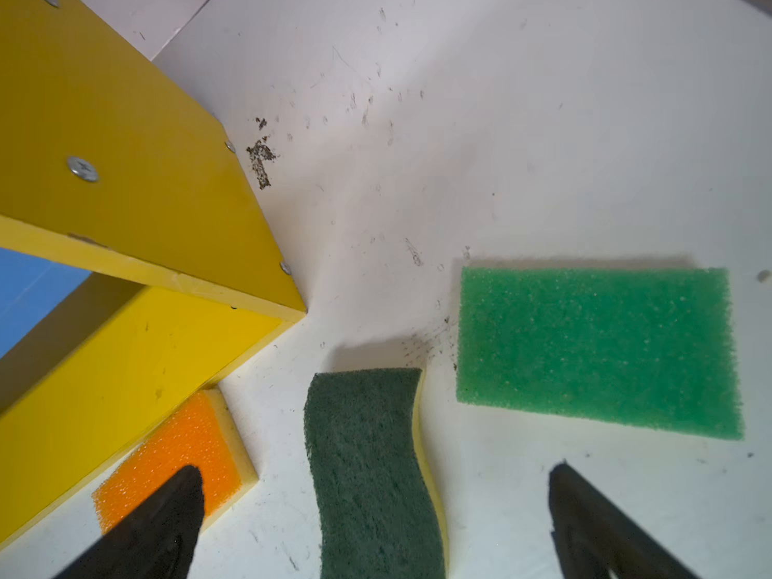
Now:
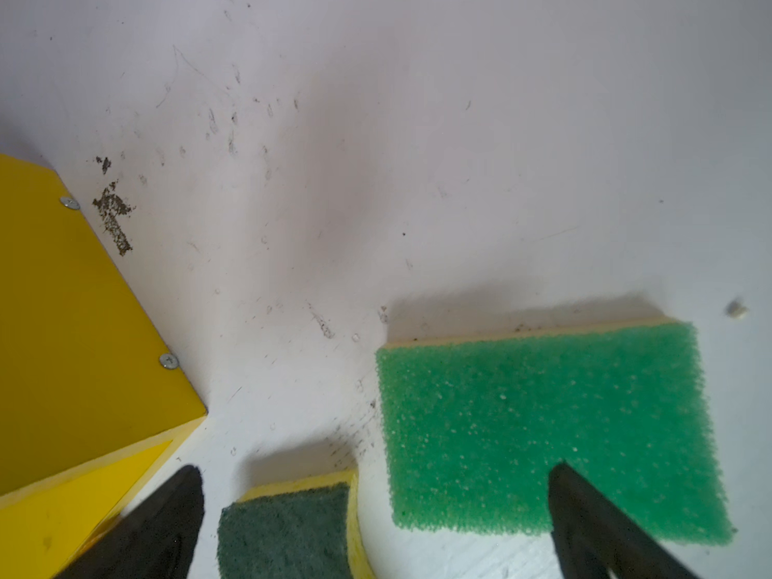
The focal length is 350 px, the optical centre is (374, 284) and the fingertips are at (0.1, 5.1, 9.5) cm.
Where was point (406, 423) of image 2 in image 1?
[479, 321]
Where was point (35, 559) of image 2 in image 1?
[144, 406]
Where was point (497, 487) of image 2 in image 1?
[548, 377]
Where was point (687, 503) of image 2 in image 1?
[708, 404]
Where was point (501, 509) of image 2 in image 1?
[549, 395]
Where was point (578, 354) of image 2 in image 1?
[628, 281]
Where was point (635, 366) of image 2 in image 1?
[675, 294]
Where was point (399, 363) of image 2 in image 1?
[480, 277]
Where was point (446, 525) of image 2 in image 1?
[501, 403]
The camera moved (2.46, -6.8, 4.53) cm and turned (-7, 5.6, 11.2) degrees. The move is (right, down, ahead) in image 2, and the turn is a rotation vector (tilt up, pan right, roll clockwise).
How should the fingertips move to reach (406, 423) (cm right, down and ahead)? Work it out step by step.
Match in image 1: (479, 321)
Lens distortion: small
With the camera's turn undone = (479, 321) rotated by (7, -5.6, -11.2) degrees = (444, 261)
Shift in y = 261 - 423 = -162 px
Pixels from centre = 261 - 284 = -23 px
Depth = (focal length · move down - pixels from centre · move ahead) / shift = (350 · (-6.8) - (-23) · 4.53) / (-162) = (-2380 - (-104.19)) / (-162) = -2275.81 / (-162) = 14.0 cm
Right of the camera ≈ 1.3 cm
Down from the camera ≈ 5.2 cm
From the fingertips = (right, down, depth) - fingertips = (1.3, 5.2, 14.0) - (0.1, 5.1, 9.5) = (1.2, 0.1, 4.5) cm
Is that point where the fingertips would close? no
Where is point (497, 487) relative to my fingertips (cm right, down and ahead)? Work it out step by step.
Match in image 1: (548, 377)
Lens distortion: small
With the camera's turn undone = (548, 377) rotated by (7, -5.6, -11.2) degrees = (514, 300)
Shift in y = 300 - 487 = -187 px
Pixels from centre = 300 - 284 = 16 px
Depth = (focal length · move down - pixels from centre · move ahead) / shift = (350 · (-6.8) - 16 · 4.53) / (-187) = (-2380 - 72.48) / (-187) = -2452.48 / (-187) = 13.1 cm
Right of the camera ≈ 4.6 cm
Down from the camera ≈ 7.1 cm
From the fingertips = (right, down, depth) - fingertips = (4.6, 7.1, 13.1) - (0.1, 5.1, 9.5) = (4.5, 2.0, 3.6) cm
Is that point where the fingertips would close? no
